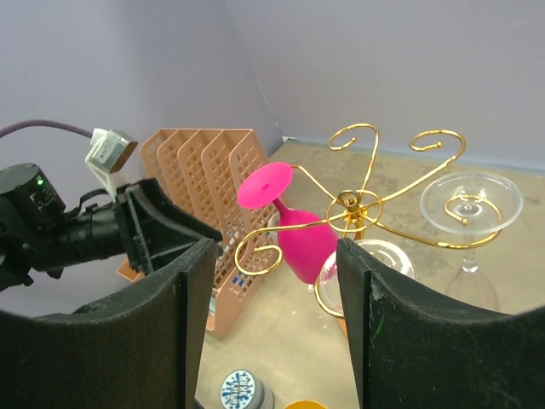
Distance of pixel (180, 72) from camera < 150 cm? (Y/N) Y
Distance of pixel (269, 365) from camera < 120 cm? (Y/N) Y
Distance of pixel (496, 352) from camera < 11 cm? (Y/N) Y
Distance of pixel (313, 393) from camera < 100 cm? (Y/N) Y
